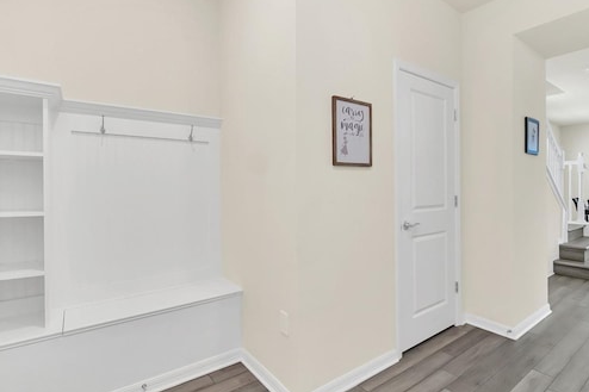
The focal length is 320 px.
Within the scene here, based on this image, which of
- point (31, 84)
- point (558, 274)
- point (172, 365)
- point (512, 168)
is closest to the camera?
point (31, 84)

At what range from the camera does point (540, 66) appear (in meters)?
2.86

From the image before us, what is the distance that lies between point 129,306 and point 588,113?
8.90m

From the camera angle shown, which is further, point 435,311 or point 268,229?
point 435,311

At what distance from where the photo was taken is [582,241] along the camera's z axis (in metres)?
4.66

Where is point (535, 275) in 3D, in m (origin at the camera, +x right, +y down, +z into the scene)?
(2.17, 0.72, 2.79)

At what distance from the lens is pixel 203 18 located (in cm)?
258

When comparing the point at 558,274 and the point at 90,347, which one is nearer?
the point at 90,347

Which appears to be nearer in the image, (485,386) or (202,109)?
(485,386)

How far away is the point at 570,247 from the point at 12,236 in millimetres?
5931

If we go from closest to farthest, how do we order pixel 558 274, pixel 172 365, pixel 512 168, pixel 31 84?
pixel 31 84, pixel 172 365, pixel 512 168, pixel 558 274

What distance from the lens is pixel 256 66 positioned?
212cm

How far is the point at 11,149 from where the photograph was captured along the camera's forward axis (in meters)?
1.97

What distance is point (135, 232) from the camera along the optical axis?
2.28 m

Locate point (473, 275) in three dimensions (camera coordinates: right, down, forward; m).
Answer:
(1.58, 0.70, 2.75)

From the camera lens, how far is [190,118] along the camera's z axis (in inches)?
97.2

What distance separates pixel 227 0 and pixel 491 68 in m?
2.20

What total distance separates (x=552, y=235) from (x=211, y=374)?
472 cm

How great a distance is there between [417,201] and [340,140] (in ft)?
3.01

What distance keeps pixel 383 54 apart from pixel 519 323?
2.40 metres

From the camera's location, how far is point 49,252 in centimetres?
182

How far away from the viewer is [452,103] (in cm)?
271

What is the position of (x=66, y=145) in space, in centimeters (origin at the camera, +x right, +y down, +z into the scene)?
(-144, -31, 208)
